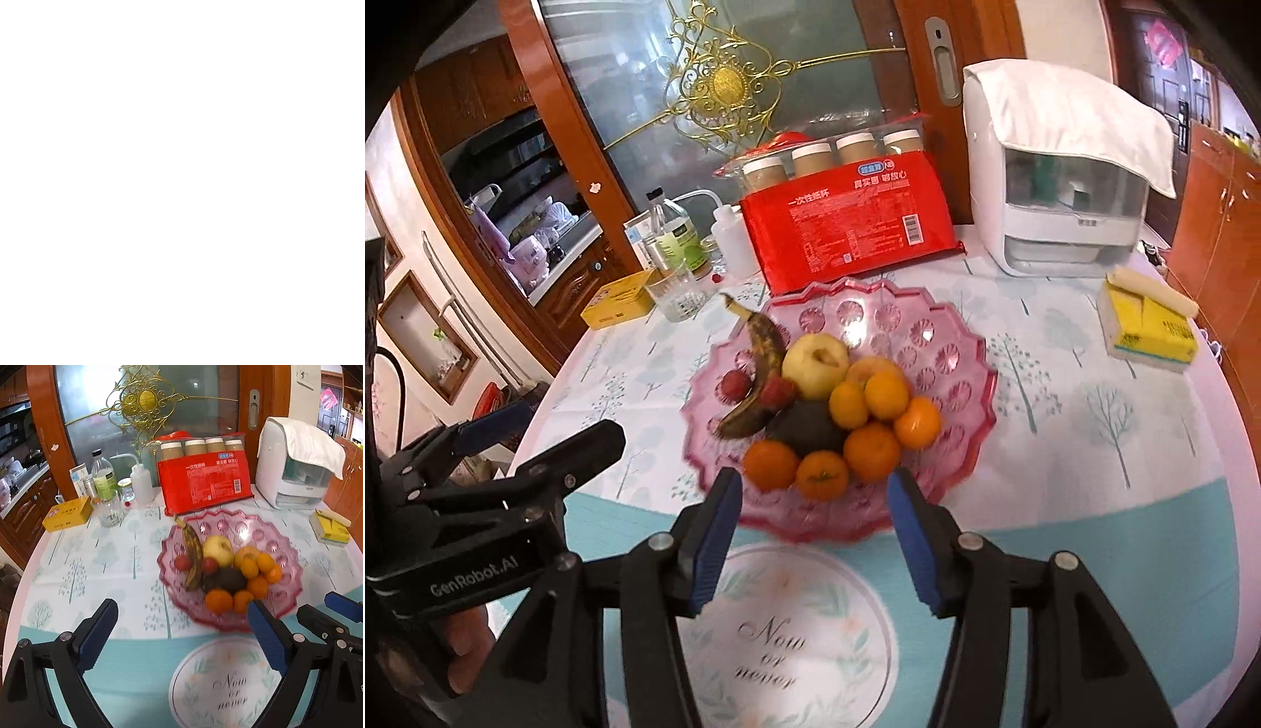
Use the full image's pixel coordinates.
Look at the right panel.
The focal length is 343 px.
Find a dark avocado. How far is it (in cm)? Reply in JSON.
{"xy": [809, 429], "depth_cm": 27.8}
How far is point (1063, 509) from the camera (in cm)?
22.2
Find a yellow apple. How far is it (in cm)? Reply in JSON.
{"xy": [816, 364], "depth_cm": 31.3}
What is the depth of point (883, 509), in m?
0.220
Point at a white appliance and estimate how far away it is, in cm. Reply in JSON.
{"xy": [1059, 196], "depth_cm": 29.1}
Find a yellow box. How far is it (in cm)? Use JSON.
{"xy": [617, 298], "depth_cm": 57.9}
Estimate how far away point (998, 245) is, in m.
0.381
